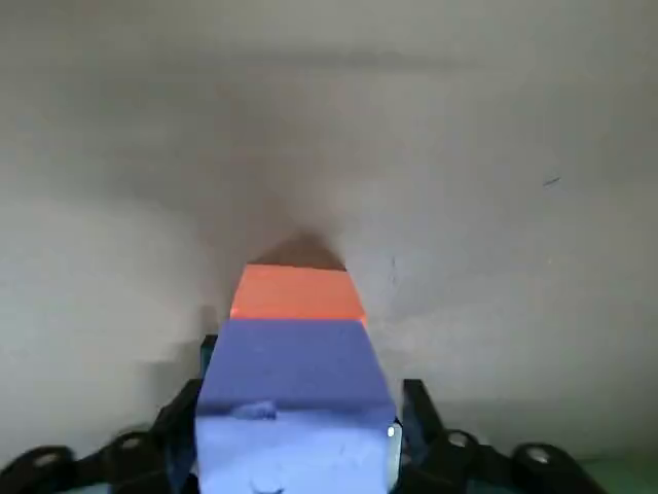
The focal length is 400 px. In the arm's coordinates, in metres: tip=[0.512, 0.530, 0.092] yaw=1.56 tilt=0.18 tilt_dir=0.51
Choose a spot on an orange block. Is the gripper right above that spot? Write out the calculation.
Orange block: at (299, 294)
Going straight down, the gripper lands at: (308, 388)
Gap right in the picture ~ -0.002 m
Gap up in the picture ~ 0.019 m
Picture right, in the arm's axes = (cos(yaw), sin(yaw)) = (cos(1.56), sin(1.56)) = (0.011, 1.000)
Picture up, in the arm's axes = (-sin(yaw), cos(yaw)) = (-1.000, 0.011)
Move = gap right * picture right + gap up * picture up = -0.002 * (0.011, 1.000) + 0.019 * (-1.000, 0.011) = (-0.019, -0.002) m
New position = tip + move = (0.512, 0.530) + (-0.019, -0.002) = (0.493, 0.528) m
Length of the move = sqrt((-0.019)**2 + (-0.002)**2) = 0.019 m
Lined up (within 0.02 m)? 0.019 < 0.02, so yes
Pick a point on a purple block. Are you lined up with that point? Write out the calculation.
Purple block: at (293, 408)
Going straight down, the gripper lands at: (308, 388)
Gap right in the picture ~ -0.006 m
Gap up in the picture ~ 0.019 m, after correcting for the viewing angle (in raw pixels, the point is below the landing spot)
Picture right, in the arm's axes = (cos(yaw), sin(yaw)) = (cos(1.56), sin(1.56)) = (0.011, 1.000)
Picture up, in the arm's axes = (-sin(yaw), cos(yaw)) = (-1.000, 0.011)
Move = gap right * picture right + gap up * picture up = -0.006 * (0.011, 1.000) + 0.019 * (-1.000, 0.011) = (-0.019, -0.006) m
New position = tip + move = (0.512, 0.530) + (-0.019, -0.006) = (0.493, 0.524) m
Length of the move = sqrt((-0.019)**2 + (-0.006)**2) = 0.01992 m
Lined up (within 0.02 m)? 0.01992 < 0.02, so yes
